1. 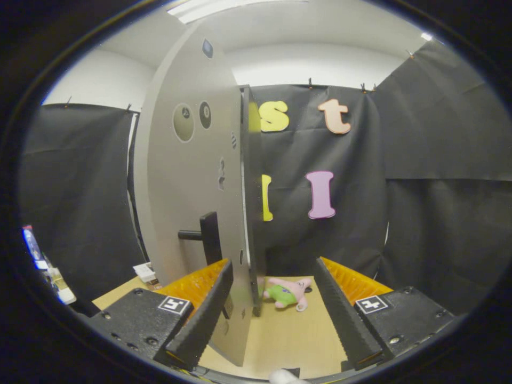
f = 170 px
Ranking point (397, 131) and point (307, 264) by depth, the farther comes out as point (307, 264).
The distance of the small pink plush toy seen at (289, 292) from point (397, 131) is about 1085 mm.
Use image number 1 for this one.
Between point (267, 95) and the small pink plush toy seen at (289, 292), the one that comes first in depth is the small pink plush toy seen at (289, 292).
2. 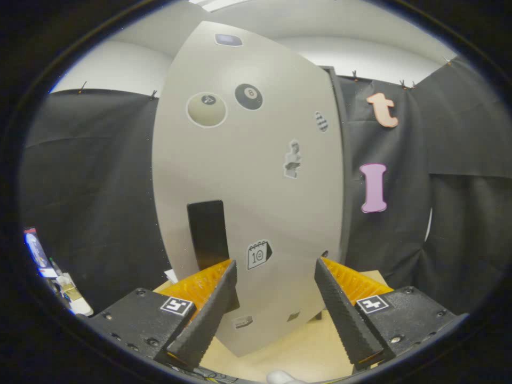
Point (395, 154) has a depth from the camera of 694 mm.
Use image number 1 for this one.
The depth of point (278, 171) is 946 mm.
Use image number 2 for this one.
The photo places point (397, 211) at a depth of 724 mm.
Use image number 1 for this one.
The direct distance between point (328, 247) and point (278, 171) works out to 593 mm.
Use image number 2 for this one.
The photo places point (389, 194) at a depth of 736 mm.
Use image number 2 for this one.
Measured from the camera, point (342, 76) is 725 mm away.
